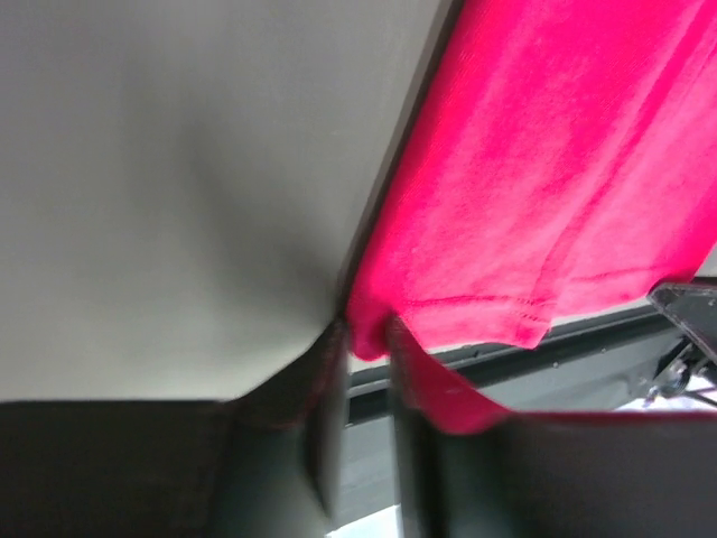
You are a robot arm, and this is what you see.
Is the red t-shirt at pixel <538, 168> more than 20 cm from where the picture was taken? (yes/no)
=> no
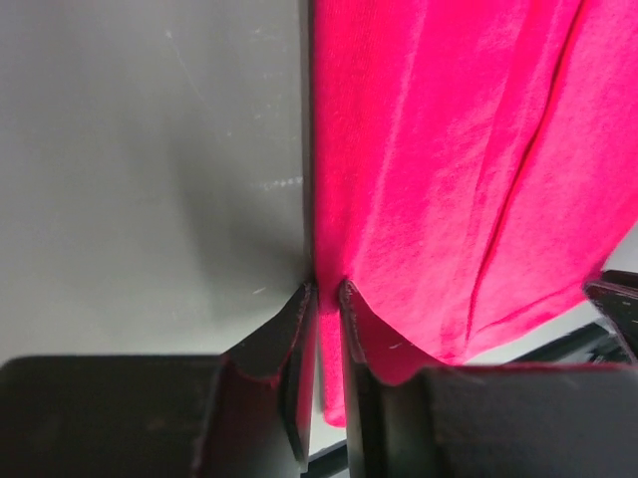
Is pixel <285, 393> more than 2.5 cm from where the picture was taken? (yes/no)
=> yes
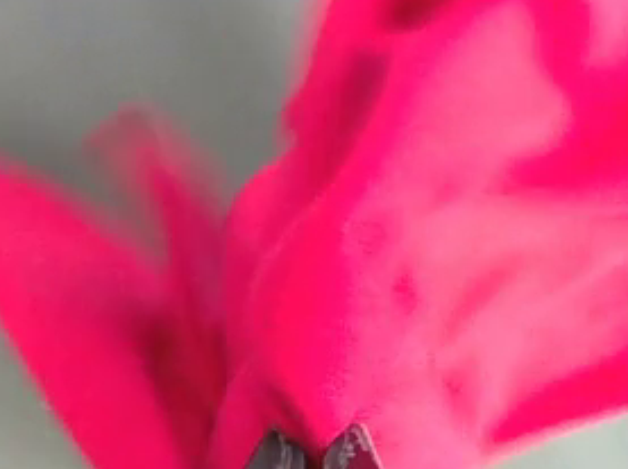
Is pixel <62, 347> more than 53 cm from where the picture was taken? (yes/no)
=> no
